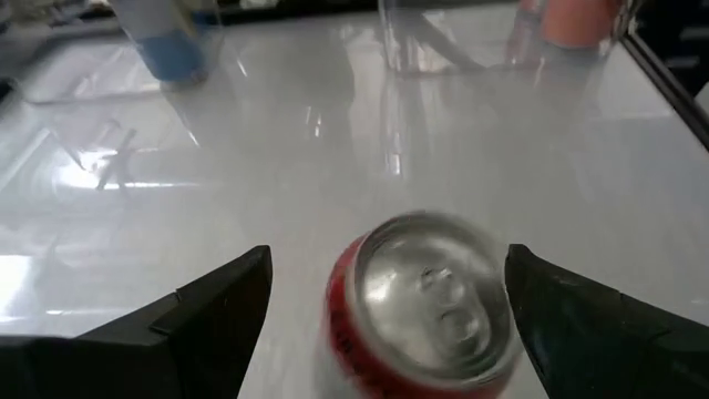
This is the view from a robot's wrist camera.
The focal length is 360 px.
Is the distance from the camera to the spot at <659, 266> greater than the distance to the spot at <49, 185>? Write 1 for yes and 0 for no. 0
Nearer to camera: the spot at <542, 58>, or the spot at <113, 53>? the spot at <542, 58>
how far away is the spot at <491, 18> from the camera in this shot
Report lengths in mm. 460 millimeters
i need the depth for the spot at <216, 326>
Report lengths in mm. 72 millimeters
Give me the depth of the spot at <264, 64>. Report lengths in mm. 448 millimeters
